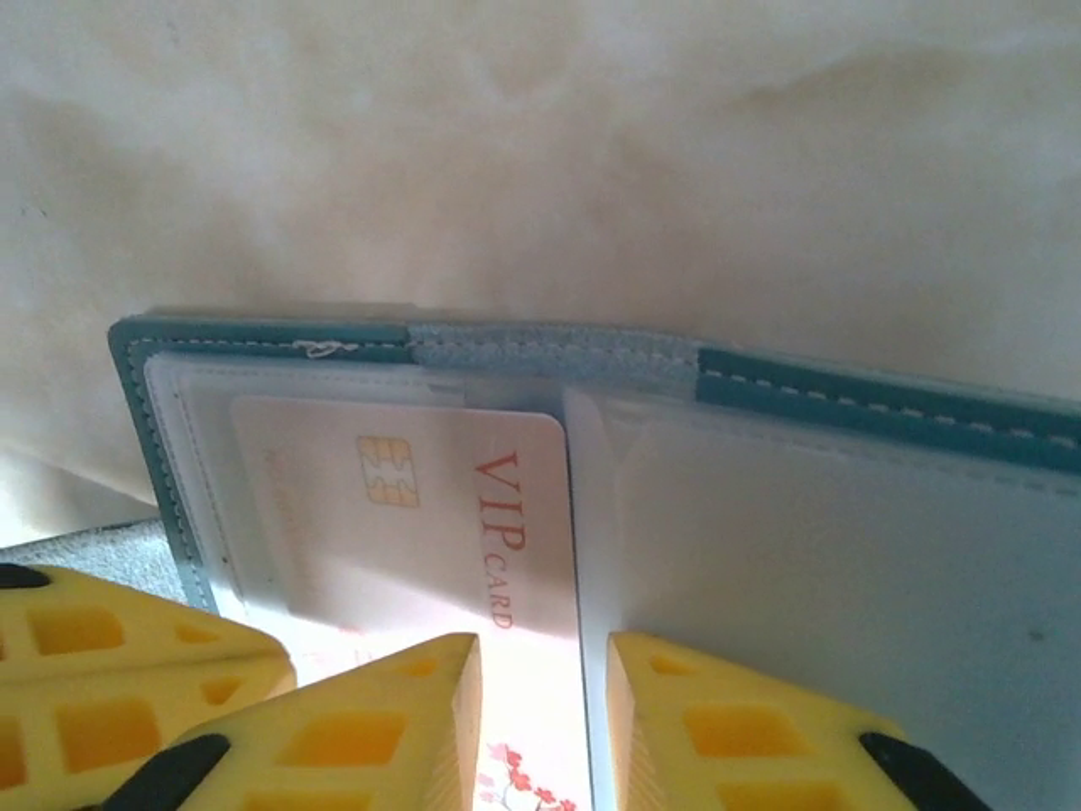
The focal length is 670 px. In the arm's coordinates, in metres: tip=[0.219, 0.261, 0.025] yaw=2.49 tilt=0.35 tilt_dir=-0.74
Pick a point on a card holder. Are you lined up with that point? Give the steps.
Card holder: at (862, 536)
Going straight down, the gripper lands at: (560, 630)
Offset right in the picture ≈ 0.036 m
Offset up in the picture ≈ 0.025 m
Picture right, in the arm's axes = (cos(yaw), sin(yaw)) = (cos(2.49), sin(2.49)) = (-0.795, 0.606)
Picture up, in the arm's axes = (-sin(yaw), cos(yaw)) = (-0.606, -0.795)
Move = offset right × picture right + offset up × picture up = 0.036 × (-0.795, 0.606) + 0.025 × (-0.606, -0.795) = (-0.044, 0.002) m
Goal = tip + move = (0.219, 0.261) + (-0.044, 0.002) = (0.175, 0.263) m
Length of the move = √((-0.044)² + 0.002²) = 0.044 m
Lined up (within 0.02 m)? 0.044 ≥ 0.02, so no
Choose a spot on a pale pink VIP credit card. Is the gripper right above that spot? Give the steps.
Pale pink VIP credit card: at (414, 522)
Going straight down, the gripper lands at: (560, 630)
Offset right in the picture ≈ -0.024 m
Offset up in the picture ≈ 0.013 m
Picture right, in the arm's axes = (cos(yaw), sin(yaw)) = (cos(2.49), sin(2.49)) = (-0.795, 0.606)
Picture up, in the arm's axes = (-sin(yaw), cos(yaw)) = (-0.606, -0.795)
Move = offset right × picture right + offset up × picture up = -0.024 × (-0.795, 0.606) + 0.013 × (-0.606, -0.795) = (0.011, -0.025) m
Goal = tip + move = (0.219, 0.261) + (0.011, -0.025) = (0.230, 0.236) m
Length of the move = √(0.011² + (-0.025)²) = 0.027 m
Lined up (within 0.02 m)? 0.027 ≥ 0.02, so no
